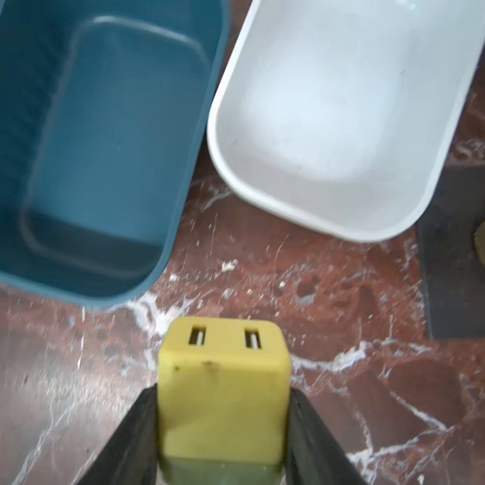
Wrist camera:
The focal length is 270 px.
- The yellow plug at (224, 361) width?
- About 3.9 centimeters
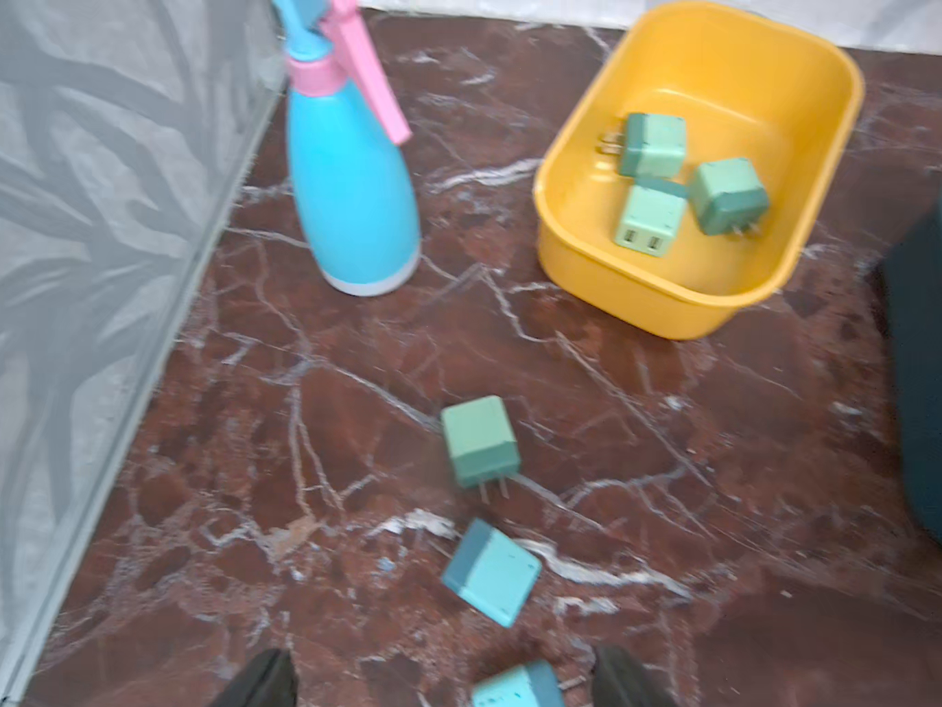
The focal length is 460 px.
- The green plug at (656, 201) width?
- About 4.0 centimeters
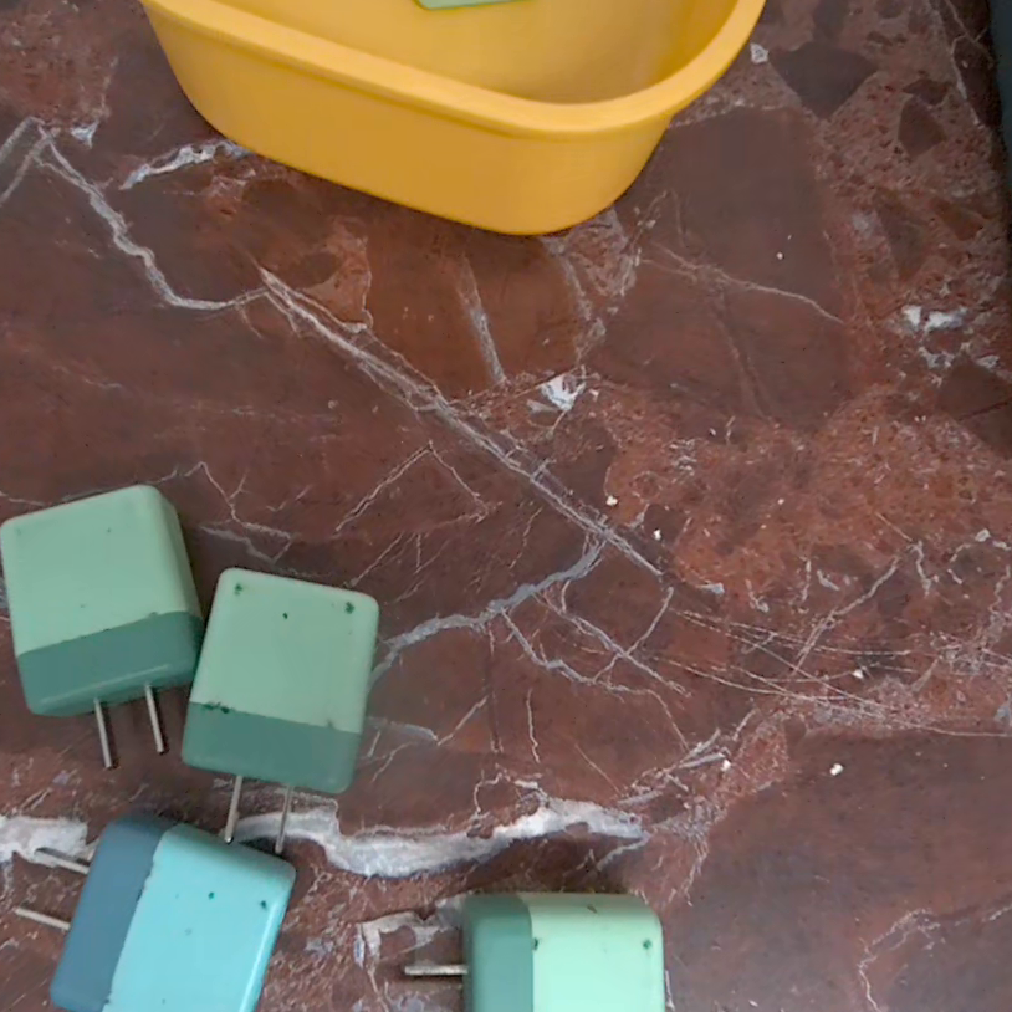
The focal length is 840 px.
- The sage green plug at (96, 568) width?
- About 4.3 centimeters
